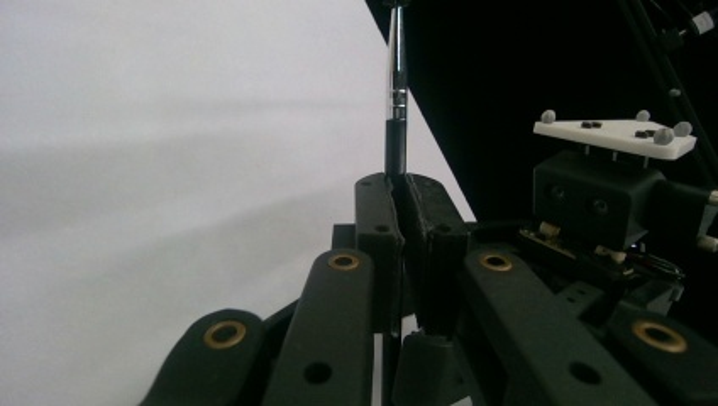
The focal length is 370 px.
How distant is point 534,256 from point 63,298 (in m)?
0.187

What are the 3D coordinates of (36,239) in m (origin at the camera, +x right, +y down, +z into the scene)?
(-0.105, 0.012, 0.118)

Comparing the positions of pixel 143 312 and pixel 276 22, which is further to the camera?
pixel 276 22

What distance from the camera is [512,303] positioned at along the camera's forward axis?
0.060m

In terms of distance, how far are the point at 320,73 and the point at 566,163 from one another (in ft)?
0.674

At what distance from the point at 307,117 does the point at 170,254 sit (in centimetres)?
14.8

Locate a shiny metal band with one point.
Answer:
[393,76]

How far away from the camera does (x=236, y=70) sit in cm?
22.5

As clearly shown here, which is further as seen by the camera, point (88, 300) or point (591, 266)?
point (591, 266)

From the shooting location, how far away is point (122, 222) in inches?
5.55

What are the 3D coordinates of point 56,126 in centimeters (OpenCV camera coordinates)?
(-11.2, -2.9, 13.5)

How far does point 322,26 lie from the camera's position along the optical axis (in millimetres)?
343

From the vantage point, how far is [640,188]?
0.142 meters

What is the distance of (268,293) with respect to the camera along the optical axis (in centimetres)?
18.3

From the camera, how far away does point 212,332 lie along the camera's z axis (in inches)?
2.33

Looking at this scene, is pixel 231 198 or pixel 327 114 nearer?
pixel 231 198

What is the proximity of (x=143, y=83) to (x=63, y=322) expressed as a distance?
10.8 cm

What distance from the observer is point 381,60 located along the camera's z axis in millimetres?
434
